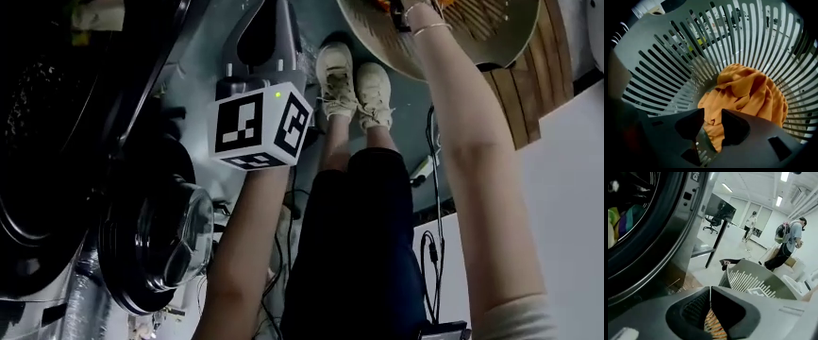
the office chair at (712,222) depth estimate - 107.8 inches
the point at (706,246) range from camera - 35.6 inches
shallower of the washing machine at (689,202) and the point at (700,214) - the washing machine at (689,202)
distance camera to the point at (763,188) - 96.2 inches
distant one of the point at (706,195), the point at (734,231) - the point at (734,231)
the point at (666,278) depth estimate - 9.4 inches
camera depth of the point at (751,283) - 15.4 inches
